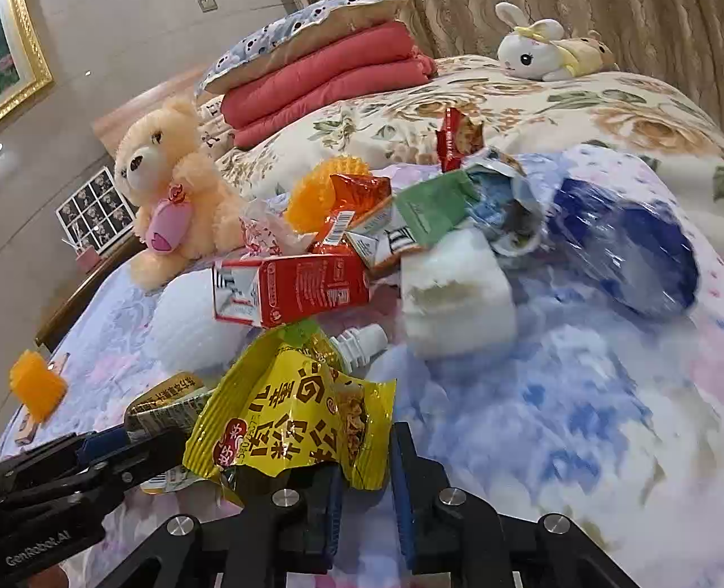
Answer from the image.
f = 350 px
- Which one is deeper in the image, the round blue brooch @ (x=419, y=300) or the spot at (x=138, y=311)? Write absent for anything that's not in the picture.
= absent
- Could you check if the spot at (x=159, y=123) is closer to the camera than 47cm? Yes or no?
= Yes
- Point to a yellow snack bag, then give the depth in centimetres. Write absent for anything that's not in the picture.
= (x=294, y=417), 9.1cm
